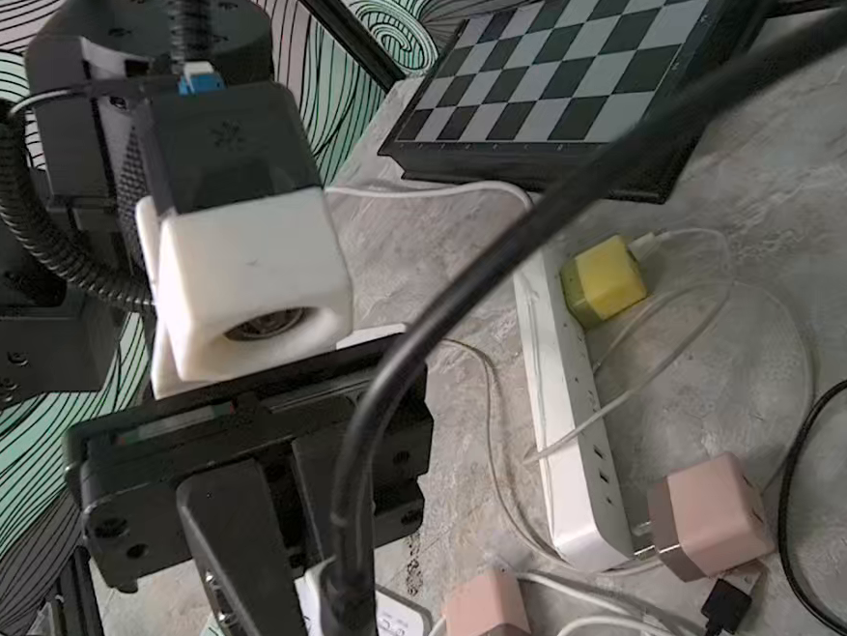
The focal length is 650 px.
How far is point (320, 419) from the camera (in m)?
0.18
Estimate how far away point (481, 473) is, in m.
0.43
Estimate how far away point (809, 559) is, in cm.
28.1
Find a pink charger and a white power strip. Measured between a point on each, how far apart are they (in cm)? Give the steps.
Pink charger: at (711, 536), depth ≈ 28.6 cm
White power strip: at (588, 533), depth ≈ 31.0 cm
Gap across the image ≈ 4.7 cm
Depth gap = 31.0 - 28.6 = 2.4 cm
Straight-line distance = √(gap across the image² + depth gap²) = √(4.7² + 2.4²) = 5.3 cm
